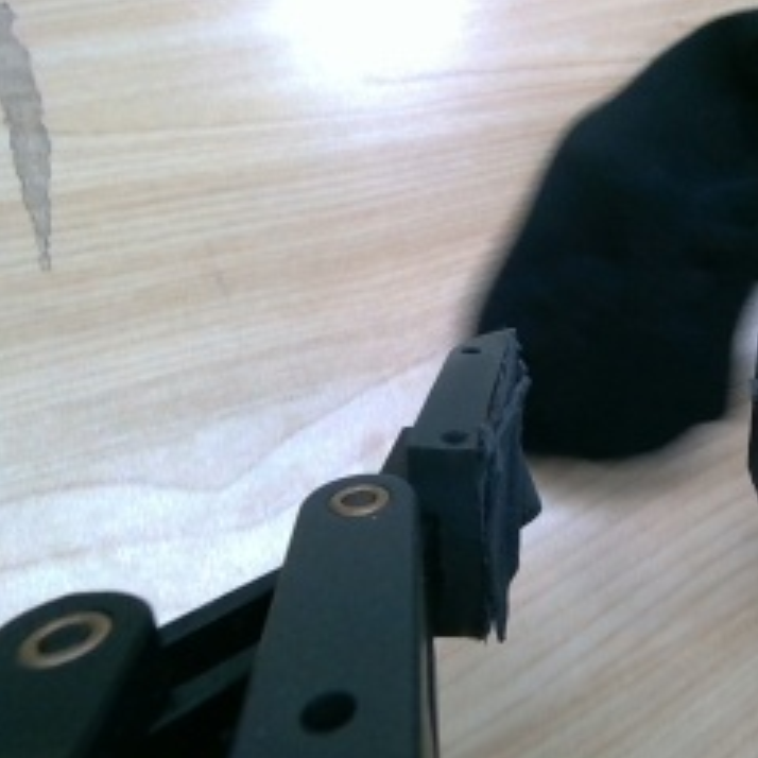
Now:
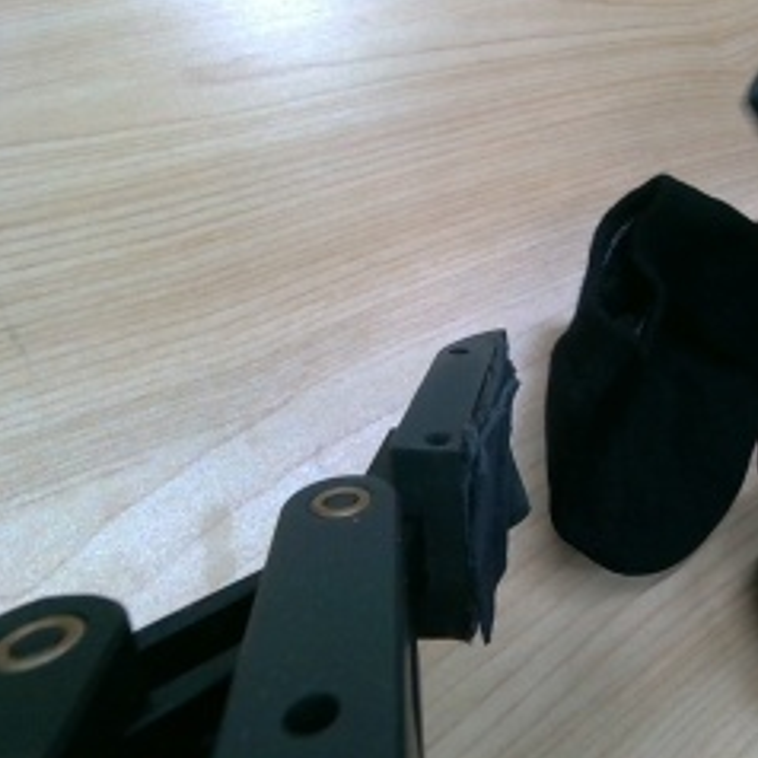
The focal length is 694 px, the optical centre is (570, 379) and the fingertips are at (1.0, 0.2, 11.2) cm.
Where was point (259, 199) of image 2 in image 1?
[417, 182]
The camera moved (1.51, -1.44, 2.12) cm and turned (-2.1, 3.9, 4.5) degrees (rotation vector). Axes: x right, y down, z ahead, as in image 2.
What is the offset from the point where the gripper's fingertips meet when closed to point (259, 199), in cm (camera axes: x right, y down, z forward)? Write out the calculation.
In image 1: (417, 182)
Lens distortion: small
Without the rotation = (417, 182) rotated by (2.1, -3.9, -4.5) degrees = (348, 165)
Parallax in x = 348 − 259 = 89 px
Pixels from centre = 348 − 570 = -222 px
Depth = (focal length × move right − pixels from centre × move ahead) ÷ parallax = (694 × 1.51 − (-222) × 2.12) ÷ 89 = (1047.94 − (-470.64)) ÷ 89 = 1518.58 ÷ 89 = 17.1 cm
Right of the camera = (x − centre x) × depth ÷ focal length = (259 − 570) × 17.1 ÷ 694 = -7.7 cm
Down from the camera = (y − centre y) × depth ÷ focal length = (199 − 379) × 17.1 ÷ 694 = -4.4 cm
Offset = (right, down, depth) − fingertips = (-7.7, -4.4, 17.1) − (1.0, 0.2, 11.2) = (-8.7, -4.6, 5.9) cm
Is that point where the fingertips would close? no
